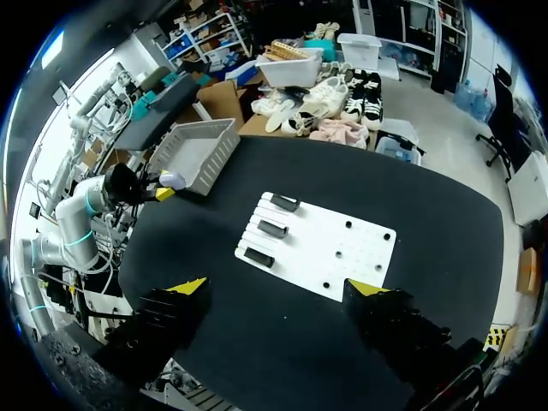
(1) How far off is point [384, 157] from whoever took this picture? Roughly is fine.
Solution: Around 371 mm
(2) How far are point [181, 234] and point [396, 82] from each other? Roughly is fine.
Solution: Around 2809 mm
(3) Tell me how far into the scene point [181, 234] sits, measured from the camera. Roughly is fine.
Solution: Around 453 mm
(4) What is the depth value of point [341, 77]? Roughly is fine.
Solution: Around 831 mm
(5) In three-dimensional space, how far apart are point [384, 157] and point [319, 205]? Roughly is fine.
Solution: Around 209 mm
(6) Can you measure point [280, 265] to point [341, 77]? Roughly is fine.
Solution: Around 1139 mm
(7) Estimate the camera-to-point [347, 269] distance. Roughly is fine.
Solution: Around 299 mm
